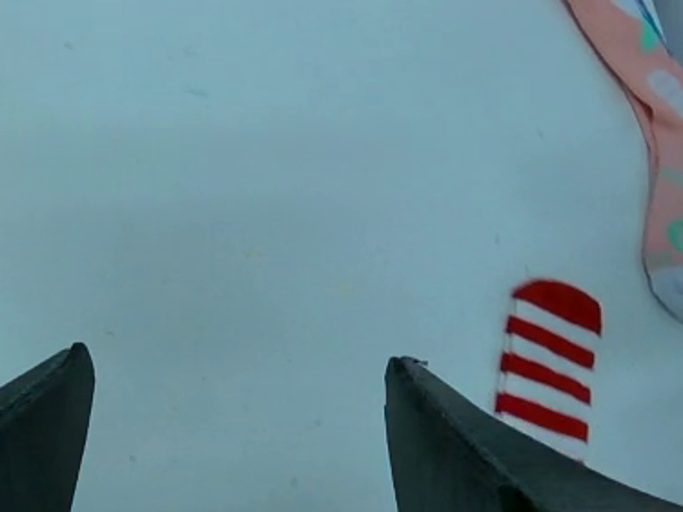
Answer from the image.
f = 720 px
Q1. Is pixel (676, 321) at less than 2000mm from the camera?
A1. Yes

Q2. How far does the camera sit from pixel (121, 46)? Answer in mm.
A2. ~481mm

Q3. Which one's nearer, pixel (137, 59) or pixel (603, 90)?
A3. Pixel (137, 59)

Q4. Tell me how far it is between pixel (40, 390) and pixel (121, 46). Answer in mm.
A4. ~418mm

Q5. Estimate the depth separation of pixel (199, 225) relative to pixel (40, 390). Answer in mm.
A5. ~357mm

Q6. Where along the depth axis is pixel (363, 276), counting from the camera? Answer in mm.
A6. ~516mm

